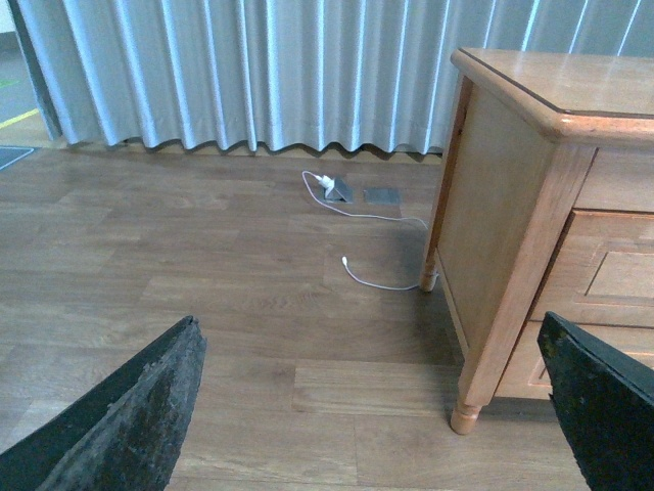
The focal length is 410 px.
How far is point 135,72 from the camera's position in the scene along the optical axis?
1473mm

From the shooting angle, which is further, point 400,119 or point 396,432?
point 400,119

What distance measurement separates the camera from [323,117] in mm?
1613

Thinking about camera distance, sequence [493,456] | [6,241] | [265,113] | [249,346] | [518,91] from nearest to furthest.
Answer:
[518,91]
[493,456]
[249,346]
[6,241]
[265,113]

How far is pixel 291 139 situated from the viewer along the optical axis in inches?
66.76

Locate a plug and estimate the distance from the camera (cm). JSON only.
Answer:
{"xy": [324, 181], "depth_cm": 142.6}

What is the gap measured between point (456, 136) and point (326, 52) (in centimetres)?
93.6

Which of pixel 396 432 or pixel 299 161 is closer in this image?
pixel 396 432

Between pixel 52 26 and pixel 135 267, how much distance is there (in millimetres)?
1030

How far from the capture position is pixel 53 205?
1271 mm

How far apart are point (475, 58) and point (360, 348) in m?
0.554

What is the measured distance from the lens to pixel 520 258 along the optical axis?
1.457 ft

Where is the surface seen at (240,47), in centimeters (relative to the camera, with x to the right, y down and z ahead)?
(-30.2, -71.4, 141.9)

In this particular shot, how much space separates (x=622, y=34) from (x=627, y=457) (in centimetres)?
182.2

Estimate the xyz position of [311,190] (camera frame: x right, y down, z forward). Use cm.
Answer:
(-5.5, -21.1, 142.0)

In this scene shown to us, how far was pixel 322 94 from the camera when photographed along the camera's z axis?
154.7cm

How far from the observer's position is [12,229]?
3.758 feet

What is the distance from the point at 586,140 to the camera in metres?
0.355
